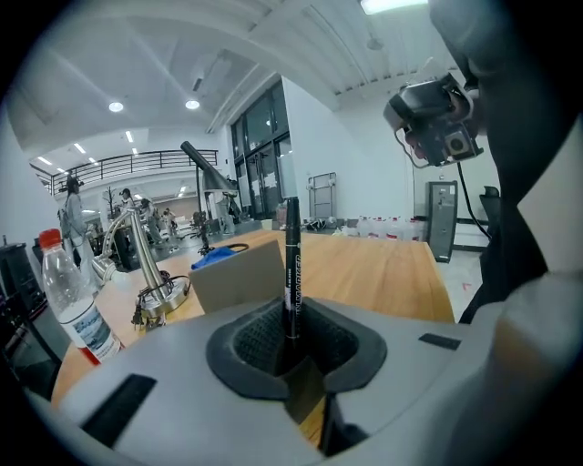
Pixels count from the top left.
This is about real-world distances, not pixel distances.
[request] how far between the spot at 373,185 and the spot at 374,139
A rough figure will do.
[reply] approx 32 in
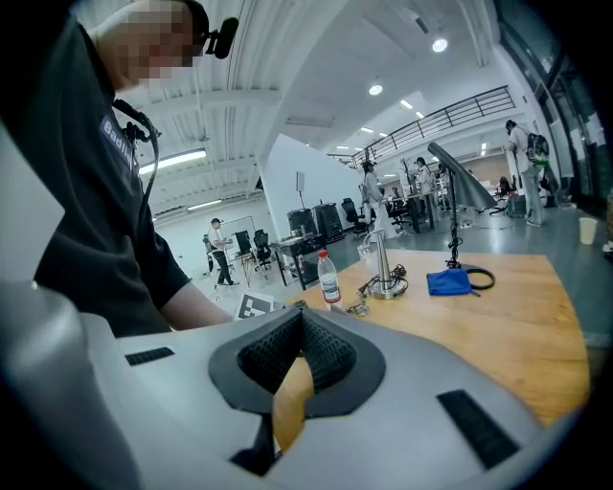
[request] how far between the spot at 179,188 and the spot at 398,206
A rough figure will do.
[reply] approx 244 in
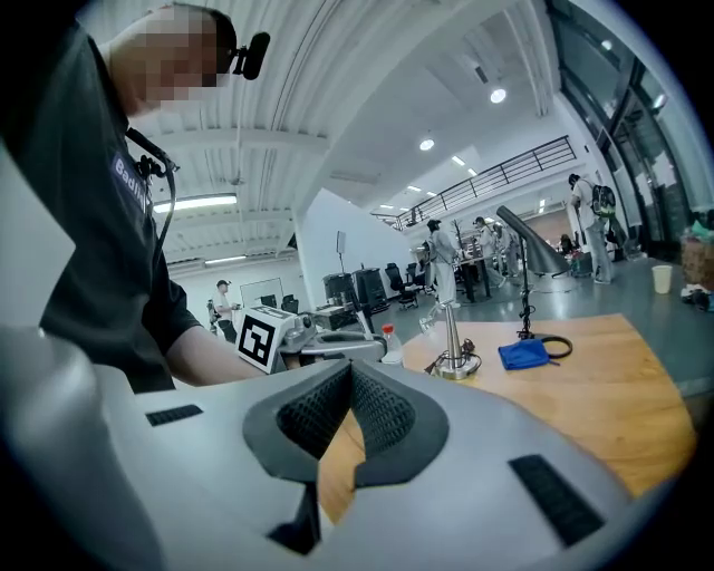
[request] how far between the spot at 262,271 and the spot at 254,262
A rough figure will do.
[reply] approx 14 in
